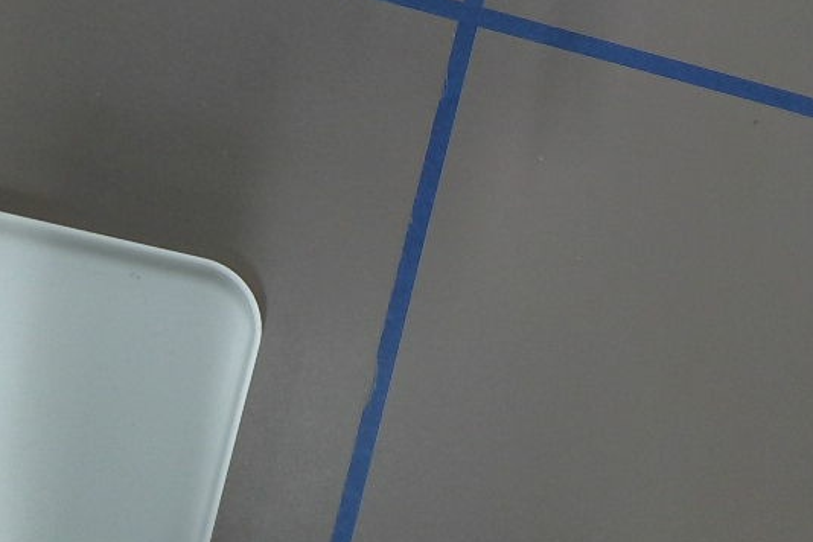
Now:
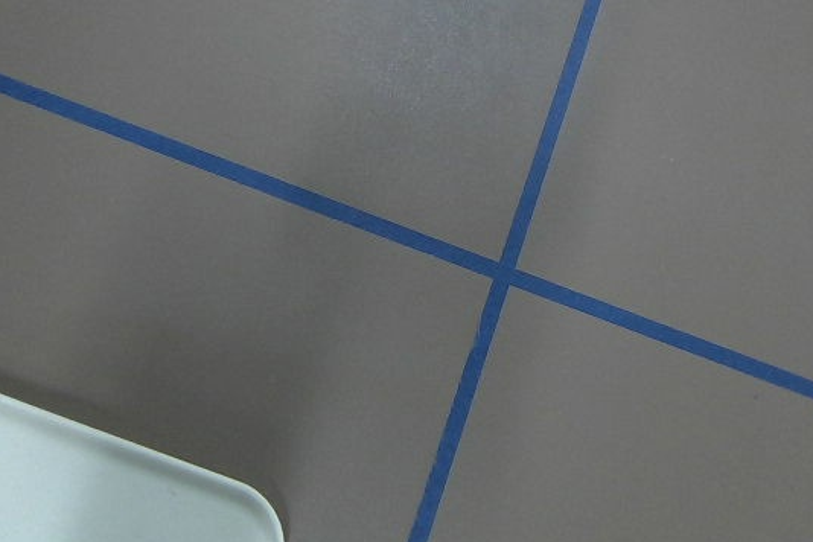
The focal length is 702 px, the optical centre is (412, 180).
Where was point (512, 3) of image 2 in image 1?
out of view
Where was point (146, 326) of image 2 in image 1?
[75, 109]
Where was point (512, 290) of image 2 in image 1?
[480, 31]
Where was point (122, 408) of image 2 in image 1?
[65, 198]
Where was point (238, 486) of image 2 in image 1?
[205, 263]
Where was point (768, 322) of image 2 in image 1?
[767, 41]
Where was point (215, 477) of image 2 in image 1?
[177, 256]
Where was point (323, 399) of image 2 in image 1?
[283, 168]
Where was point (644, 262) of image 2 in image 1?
out of view
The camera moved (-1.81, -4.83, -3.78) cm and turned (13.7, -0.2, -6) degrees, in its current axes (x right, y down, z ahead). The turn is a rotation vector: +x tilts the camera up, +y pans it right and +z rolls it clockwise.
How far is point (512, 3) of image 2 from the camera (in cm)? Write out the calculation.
Match in image 1: out of view, so can't triangulate
Depth by eye: about 44.4 cm
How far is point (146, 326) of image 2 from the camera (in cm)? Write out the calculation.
Match in image 1: (75, 109)
Lens distortion: small
Without the rotation = (75, 109) rotated by (-13.7, 0.2, 6) degrees = (79, 243)
Shift in y = 243 - 326 = -83 px
Pixels from centre = 243 - 180 = 63 px
Depth = (focal length * move down - pixels from centre * move ahead) / shift = (702 * (-4.83) - 63 * (-3.78)) / (-83) = (-3390.66 - (-238.14)) / (-83) = -3152.52 / (-83) = 38.0 cm
